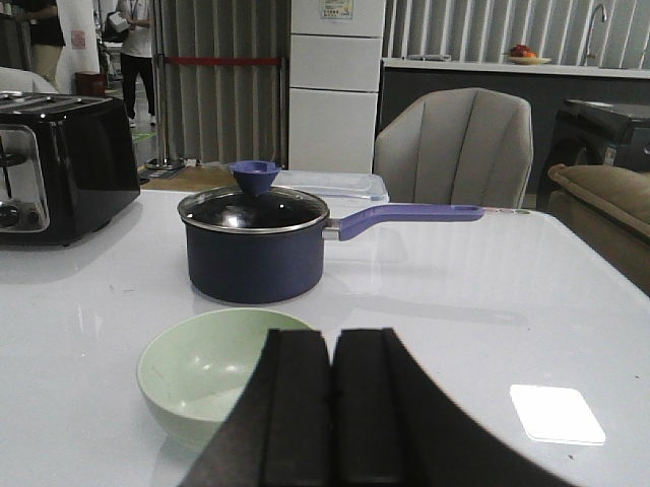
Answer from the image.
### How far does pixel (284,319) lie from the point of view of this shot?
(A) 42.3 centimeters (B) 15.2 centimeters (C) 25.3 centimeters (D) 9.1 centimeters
A

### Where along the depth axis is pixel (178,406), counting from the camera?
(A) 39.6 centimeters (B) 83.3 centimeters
A

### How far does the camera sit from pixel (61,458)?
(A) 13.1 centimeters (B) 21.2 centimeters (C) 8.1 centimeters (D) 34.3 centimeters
D

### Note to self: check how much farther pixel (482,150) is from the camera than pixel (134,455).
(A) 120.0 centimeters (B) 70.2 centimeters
A

